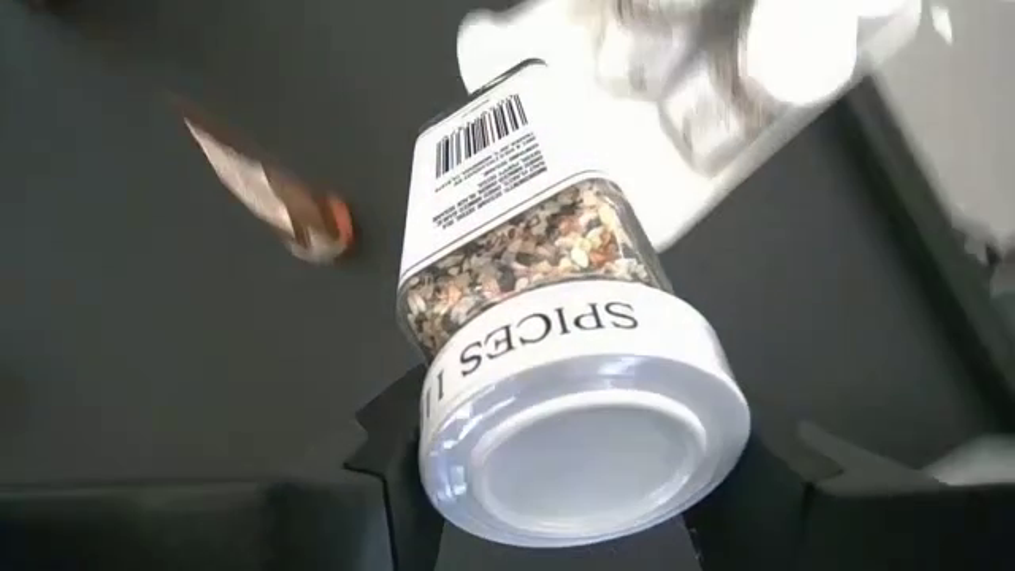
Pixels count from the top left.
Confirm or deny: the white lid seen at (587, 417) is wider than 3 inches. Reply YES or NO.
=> NO
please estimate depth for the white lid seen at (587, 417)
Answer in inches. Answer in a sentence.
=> In this image, the depth of the white lid seen at (587, 417) is roughly 2.6 inches.
